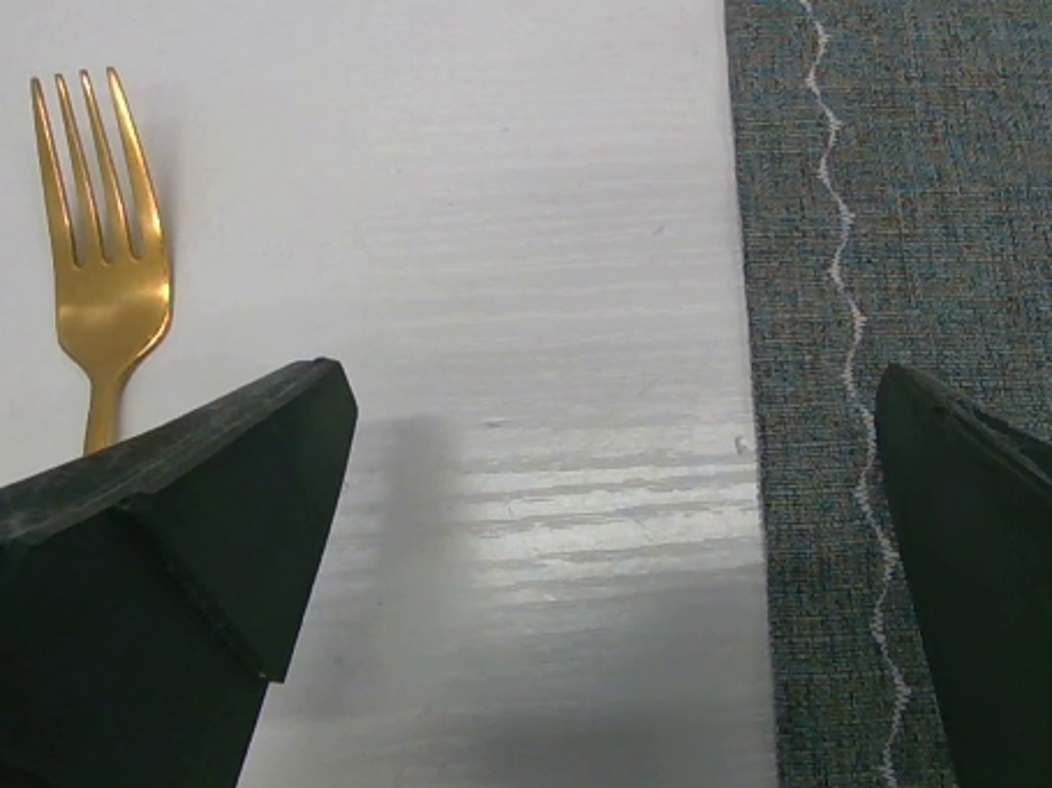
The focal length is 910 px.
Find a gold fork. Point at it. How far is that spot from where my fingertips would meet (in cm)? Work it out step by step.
Where the fingertips would meet: at (608, 377), depth ≈ 15.0 cm
Gold fork: at (114, 303), depth ≈ 19.5 cm
Ahead = object depth - fingertip depth = 19.5 - 15.0 = 4.5 cm
Right of the fingertips ≈ -10.9 cm
Down from the fingertips ≈ -1.1 cm
Total distance = √(ahead² + right² + down²) = √(4.5² + (-10.9)² + (-1.1)²) = 11.8 cm
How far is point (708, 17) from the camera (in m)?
0.217
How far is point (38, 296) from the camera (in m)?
0.200
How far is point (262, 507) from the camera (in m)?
0.118
